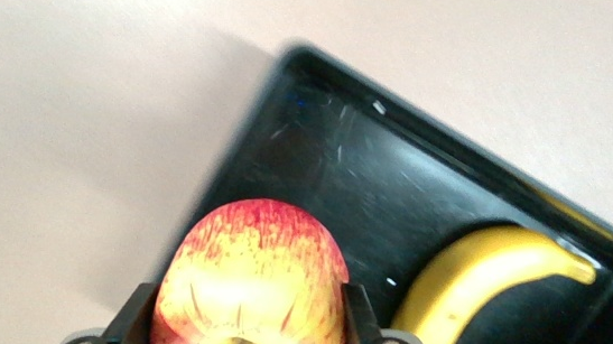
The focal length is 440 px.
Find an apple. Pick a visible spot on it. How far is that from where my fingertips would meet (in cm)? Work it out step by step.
Where the fingertips would meet: pixel (249, 318), depth ≈ 16.4 cm
Apple: pixel (249, 305), depth ≈ 12.6 cm
Ahead = object depth - fingertip depth = 12.6 - 16.4 = -3.8 cm
Right of the fingertips ≈ 0.2 cm
Down from the fingertips ≈ -1.8 cm
Straight-line distance = √(ahead² + right² + down²) = √((-3.8)² + 0.2² + (-1.8)²) = 4.2 cm
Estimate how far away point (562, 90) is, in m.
0.32
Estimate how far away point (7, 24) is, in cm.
33.8
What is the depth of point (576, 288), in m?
0.34
